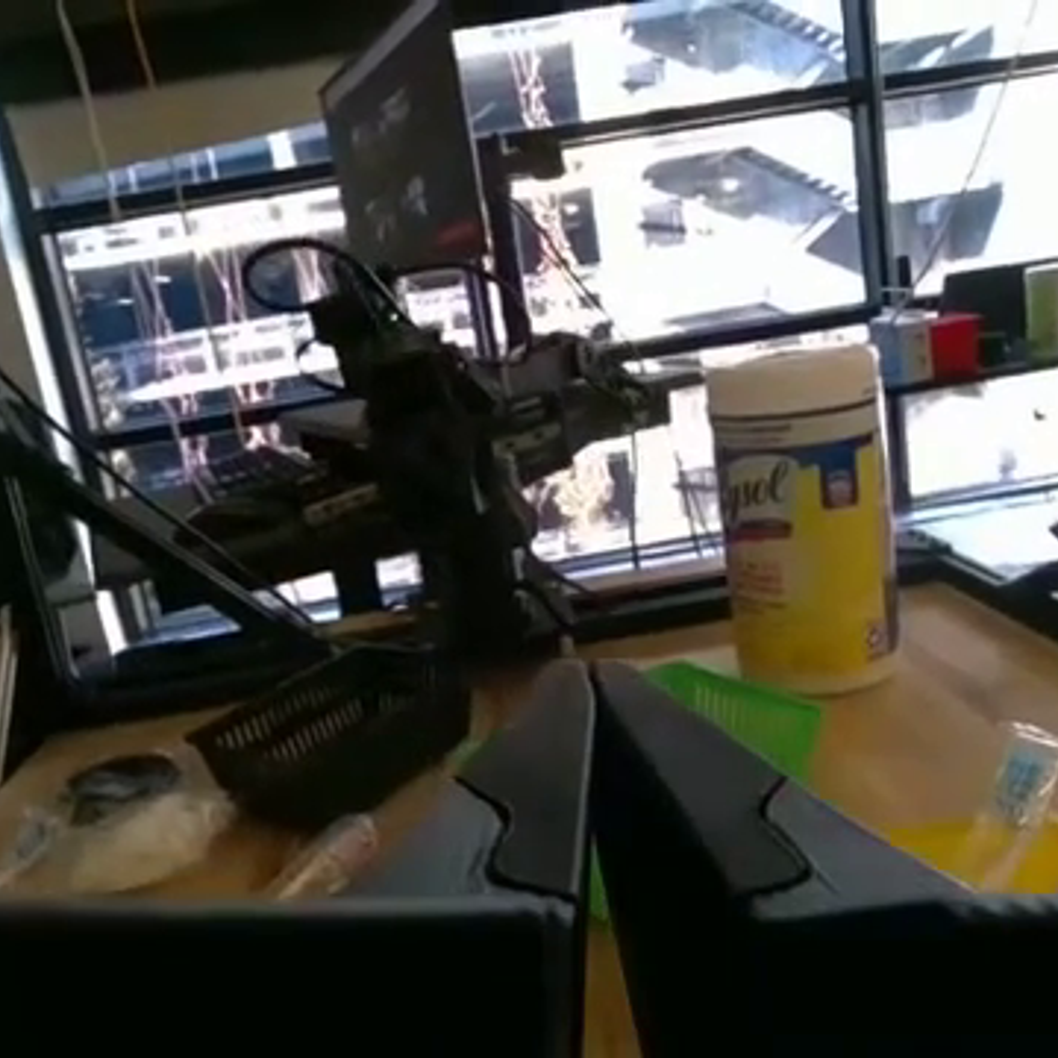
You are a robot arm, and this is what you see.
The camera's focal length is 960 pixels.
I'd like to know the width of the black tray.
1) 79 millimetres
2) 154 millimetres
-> 2) 154 millimetres
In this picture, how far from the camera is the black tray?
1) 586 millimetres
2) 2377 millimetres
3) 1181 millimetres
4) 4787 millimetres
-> 1) 586 millimetres
